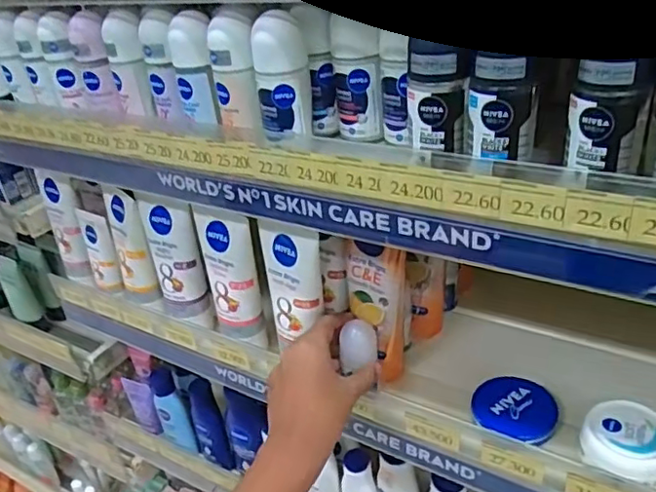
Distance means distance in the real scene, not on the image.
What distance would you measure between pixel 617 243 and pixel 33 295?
2.917ft

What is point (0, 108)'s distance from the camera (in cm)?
60.9

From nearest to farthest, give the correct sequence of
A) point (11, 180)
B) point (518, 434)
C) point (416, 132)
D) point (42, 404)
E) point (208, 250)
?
point (416, 132) < point (518, 434) < point (208, 250) < point (11, 180) < point (42, 404)

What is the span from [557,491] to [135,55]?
0.500 metres

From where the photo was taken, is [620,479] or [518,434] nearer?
[620,479]

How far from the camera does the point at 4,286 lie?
3.068 feet

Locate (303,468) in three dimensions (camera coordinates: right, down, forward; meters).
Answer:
(-0.018, 0.164, 0.433)

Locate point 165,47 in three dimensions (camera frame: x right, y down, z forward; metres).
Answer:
(-0.129, -0.158, 0.466)

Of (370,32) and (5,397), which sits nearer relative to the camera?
(370,32)

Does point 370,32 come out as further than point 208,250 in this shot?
No

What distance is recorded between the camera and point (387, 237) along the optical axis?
42.9cm

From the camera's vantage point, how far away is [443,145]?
0.375m

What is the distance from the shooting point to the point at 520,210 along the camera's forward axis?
362 millimetres

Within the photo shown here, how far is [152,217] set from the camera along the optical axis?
631mm

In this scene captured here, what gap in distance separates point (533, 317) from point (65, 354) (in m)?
0.684

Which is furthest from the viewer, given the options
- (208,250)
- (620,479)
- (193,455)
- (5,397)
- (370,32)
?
(5,397)

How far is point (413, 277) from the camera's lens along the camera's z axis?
61.6cm

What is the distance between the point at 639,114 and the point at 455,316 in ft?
1.288

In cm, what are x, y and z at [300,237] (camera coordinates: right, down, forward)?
(-2.5, -0.8, 52.8)

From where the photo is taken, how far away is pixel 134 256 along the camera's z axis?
683 mm

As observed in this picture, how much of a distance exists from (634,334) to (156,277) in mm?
534

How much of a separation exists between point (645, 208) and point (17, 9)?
55.4 centimetres

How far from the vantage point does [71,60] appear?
0.528m
